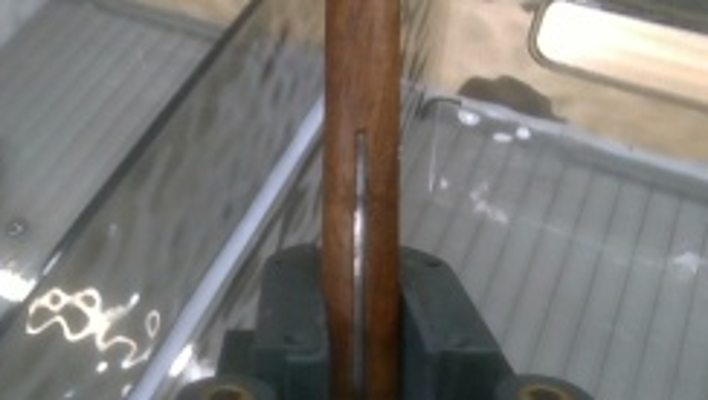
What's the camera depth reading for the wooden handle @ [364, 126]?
around 86 millimeters
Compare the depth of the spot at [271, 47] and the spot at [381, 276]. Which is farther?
the spot at [271, 47]
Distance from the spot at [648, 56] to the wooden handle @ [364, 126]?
around 163 millimeters
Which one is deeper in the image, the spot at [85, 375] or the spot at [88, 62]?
the spot at [88, 62]
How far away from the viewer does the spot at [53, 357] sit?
around 145 millimeters
